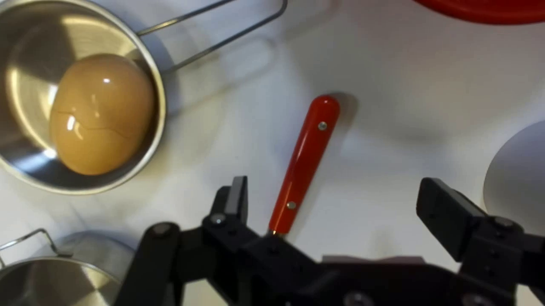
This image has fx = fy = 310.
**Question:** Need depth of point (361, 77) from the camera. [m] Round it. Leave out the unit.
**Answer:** 0.18

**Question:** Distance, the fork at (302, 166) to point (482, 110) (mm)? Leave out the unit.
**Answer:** 113

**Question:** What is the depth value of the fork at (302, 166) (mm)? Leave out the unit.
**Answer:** 186

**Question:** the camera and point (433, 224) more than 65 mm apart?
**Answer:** yep

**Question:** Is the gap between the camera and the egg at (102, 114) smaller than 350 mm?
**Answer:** yep

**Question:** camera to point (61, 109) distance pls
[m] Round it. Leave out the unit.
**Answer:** 0.15

